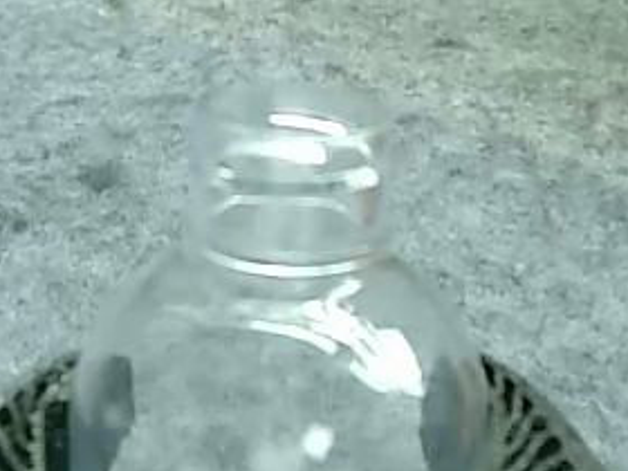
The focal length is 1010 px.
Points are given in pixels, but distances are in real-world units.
If I drew a straight line from the spot at (512, 250) to the spot at (232, 90), how long would it be?
0.083 meters.
The spot at (624, 3) is how far from the camera?
0.290 meters.
Identify whichever of the spot at (301, 59) and the spot at (128, 268) lies farther from the camera.
The spot at (301, 59).
how about the spot at (232, 90), is it farther than 0.13 meters from the camera
Yes.
Report the depth value at the spot at (416, 167).
0.250 meters.
Tell me how far into the scene the spot at (537, 380) sits, measured from the camera.
0.216 meters.
